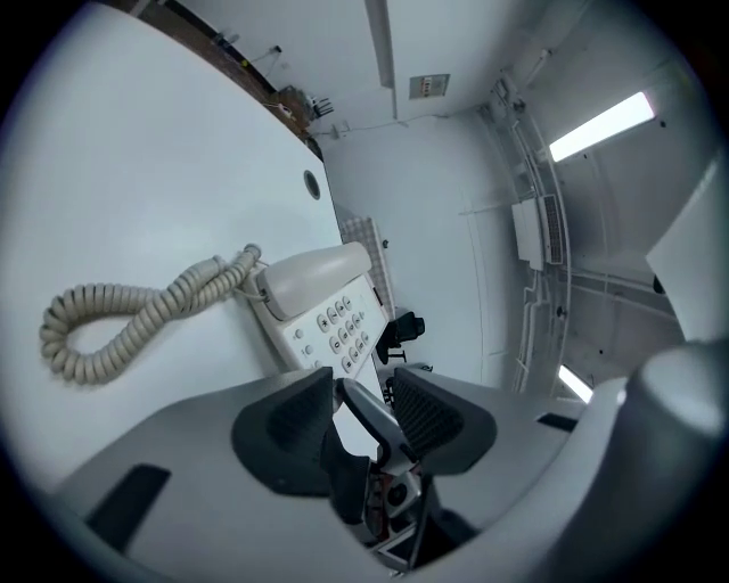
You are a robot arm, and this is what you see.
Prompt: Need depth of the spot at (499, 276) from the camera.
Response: Approximately 229.4cm

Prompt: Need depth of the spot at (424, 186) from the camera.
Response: Approximately 228.3cm

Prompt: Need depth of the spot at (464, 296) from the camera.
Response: Approximately 251.2cm

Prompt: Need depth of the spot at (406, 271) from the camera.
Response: Approximately 266.1cm

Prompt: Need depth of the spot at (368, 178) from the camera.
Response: Approximately 244.7cm

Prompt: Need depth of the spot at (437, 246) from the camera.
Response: Approximately 245.6cm

